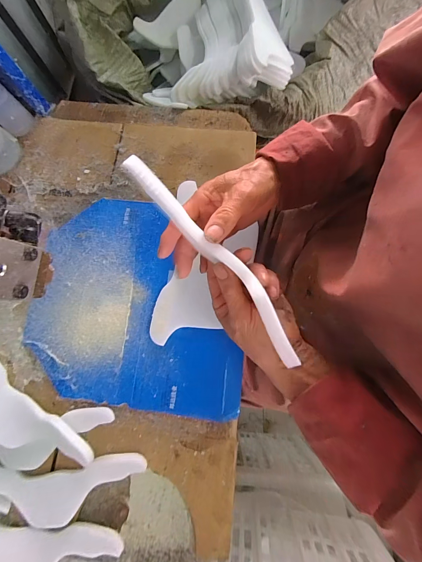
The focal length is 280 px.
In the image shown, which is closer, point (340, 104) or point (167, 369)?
point (167, 369)

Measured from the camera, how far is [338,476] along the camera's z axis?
0.974 ft

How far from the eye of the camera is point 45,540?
0.411 metres

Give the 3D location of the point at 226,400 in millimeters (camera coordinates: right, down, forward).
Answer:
(19, 153, 422)

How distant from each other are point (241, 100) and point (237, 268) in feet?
1.354

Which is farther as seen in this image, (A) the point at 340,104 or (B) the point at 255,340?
(A) the point at 340,104

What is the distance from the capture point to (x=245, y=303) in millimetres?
301

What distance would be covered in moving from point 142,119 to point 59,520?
0.603m

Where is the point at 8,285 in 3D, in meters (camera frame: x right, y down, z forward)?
(-0.119, 0.000, 0.162)

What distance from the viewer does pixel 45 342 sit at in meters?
0.433

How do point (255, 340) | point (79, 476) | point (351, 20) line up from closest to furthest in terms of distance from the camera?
point (255, 340) < point (79, 476) < point (351, 20)

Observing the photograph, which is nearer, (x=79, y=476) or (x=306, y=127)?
(x=306, y=127)

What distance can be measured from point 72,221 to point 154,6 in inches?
19.97

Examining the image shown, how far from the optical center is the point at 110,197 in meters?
0.446

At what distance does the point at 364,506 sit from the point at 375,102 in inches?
15.58

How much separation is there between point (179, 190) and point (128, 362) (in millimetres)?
269

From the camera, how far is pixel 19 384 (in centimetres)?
43.1

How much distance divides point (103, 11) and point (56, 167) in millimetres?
334

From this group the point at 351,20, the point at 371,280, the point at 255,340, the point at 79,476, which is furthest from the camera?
the point at 351,20

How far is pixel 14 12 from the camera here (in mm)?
523

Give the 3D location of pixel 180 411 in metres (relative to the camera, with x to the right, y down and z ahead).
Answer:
(-0.044, 0.169, 0.425)

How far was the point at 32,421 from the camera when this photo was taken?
0.411 metres

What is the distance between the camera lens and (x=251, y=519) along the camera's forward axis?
0.616 meters
